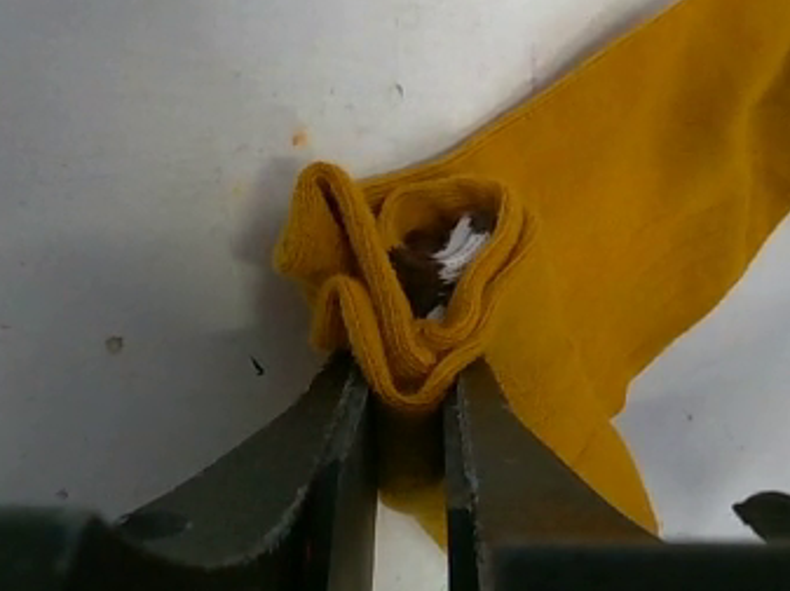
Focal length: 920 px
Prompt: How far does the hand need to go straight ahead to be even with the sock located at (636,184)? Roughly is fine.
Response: ~6 cm

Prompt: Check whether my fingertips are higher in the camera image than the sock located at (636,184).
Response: no

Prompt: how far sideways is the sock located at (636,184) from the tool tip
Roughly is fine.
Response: right 5 cm

